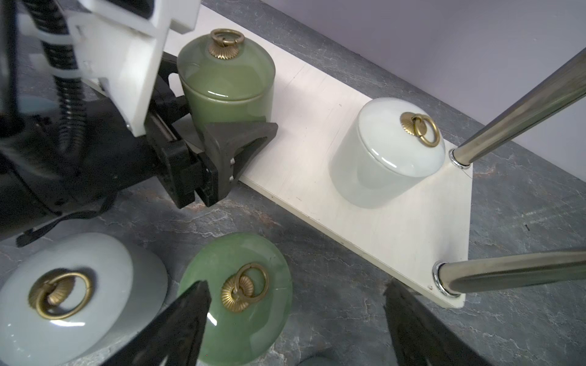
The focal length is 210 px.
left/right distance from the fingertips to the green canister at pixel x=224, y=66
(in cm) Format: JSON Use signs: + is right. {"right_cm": -4.9}
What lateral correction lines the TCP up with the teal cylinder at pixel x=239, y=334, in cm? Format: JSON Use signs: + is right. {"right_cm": -3.6}
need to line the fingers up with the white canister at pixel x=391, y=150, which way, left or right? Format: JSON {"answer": "right"}
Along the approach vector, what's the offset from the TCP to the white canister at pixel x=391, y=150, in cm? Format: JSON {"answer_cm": 8.1}
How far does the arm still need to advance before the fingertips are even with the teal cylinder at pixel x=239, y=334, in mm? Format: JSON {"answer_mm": 12}
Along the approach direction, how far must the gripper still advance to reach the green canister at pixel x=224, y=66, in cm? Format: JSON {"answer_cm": 9.4}
